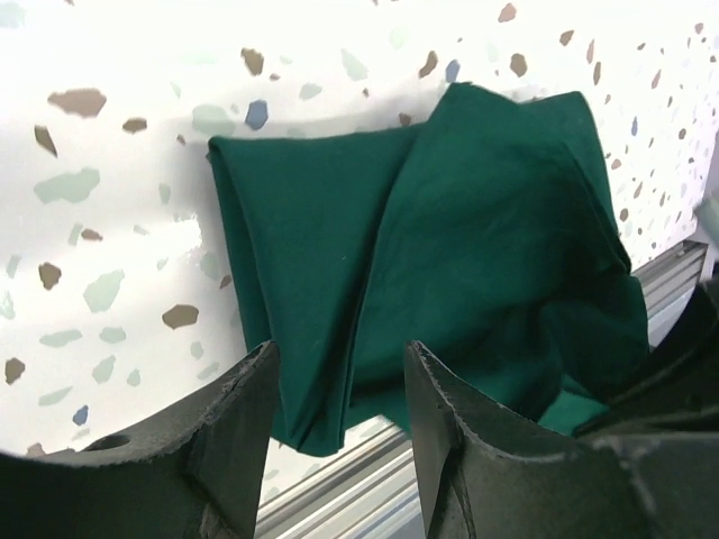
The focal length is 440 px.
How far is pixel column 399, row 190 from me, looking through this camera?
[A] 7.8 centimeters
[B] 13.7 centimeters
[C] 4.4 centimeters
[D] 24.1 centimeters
[D]
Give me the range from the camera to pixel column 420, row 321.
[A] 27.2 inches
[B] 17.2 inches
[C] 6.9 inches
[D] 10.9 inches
[D]
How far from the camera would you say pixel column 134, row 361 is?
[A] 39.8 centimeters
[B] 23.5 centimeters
[B]
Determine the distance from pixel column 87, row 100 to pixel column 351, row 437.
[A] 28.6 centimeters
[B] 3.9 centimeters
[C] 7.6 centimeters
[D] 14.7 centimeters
[A]
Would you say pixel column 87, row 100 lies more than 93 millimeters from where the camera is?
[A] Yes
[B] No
[A]
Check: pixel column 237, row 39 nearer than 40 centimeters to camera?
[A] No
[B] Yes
[B]
